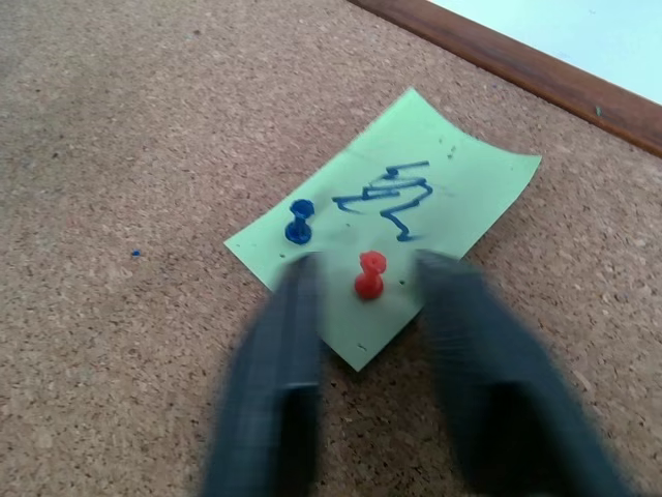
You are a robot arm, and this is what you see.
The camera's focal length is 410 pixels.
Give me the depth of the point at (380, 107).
5.5 inches.
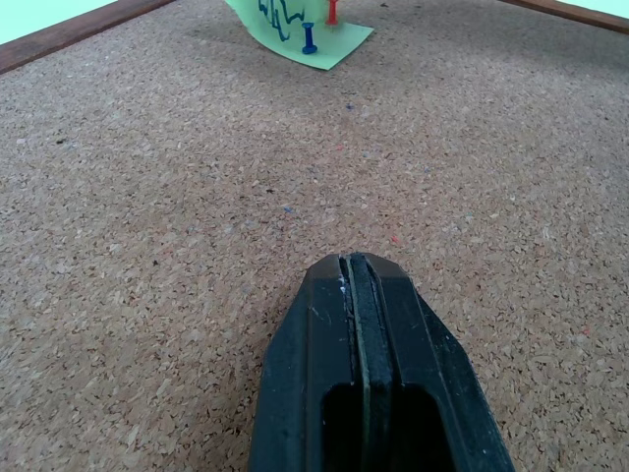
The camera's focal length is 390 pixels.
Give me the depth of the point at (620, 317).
4.1 inches.
